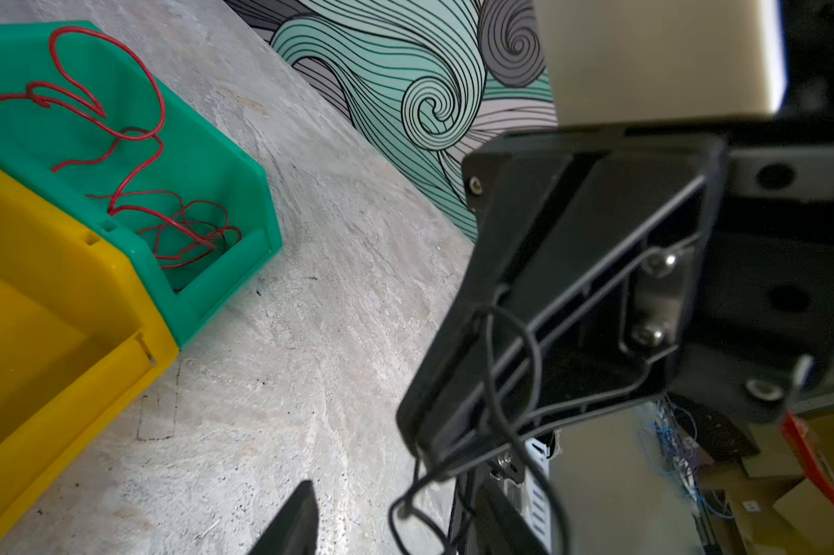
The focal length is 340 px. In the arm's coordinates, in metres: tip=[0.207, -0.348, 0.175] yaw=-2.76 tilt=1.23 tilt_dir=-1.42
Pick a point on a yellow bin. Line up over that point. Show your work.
Yellow bin: at (46, 340)
Spot straight below the gripper: (393, 495)
Gap right in the image ≈ -0.133 m
Gap up in the image ≈ 0.090 m
Image right, in the arm's axes = (cos(yaw), sin(yaw)) = (cos(-2.76), sin(-2.76)) = (-0.928, -0.372)
Image up, in the arm's axes = (-sin(yaw), cos(yaw)) = (0.372, -0.928)
Move = gap right * image right + gap up * image up = -0.133 * (-0.928, -0.372) + 0.090 * (0.372, -0.928) = (0.157, -0.034) m
New position = tip + move = (0.207, -0.348) + (0.157, -0.034) = (0.364, -0.382) m
Length of the move = sqrt(0.157^2 + (-0.034)^2) = 0.161 m
Lined up before the move (within 0.02 m)? 0.161 >= 0.02, so no
